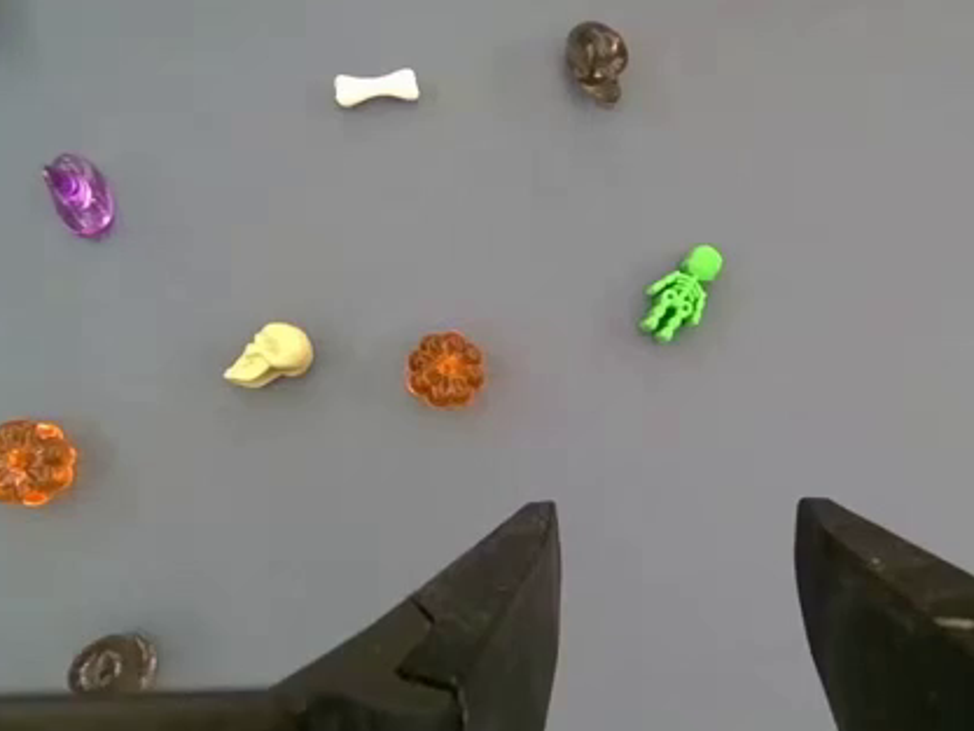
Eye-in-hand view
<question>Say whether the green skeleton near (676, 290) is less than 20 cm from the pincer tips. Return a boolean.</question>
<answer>True</answer>
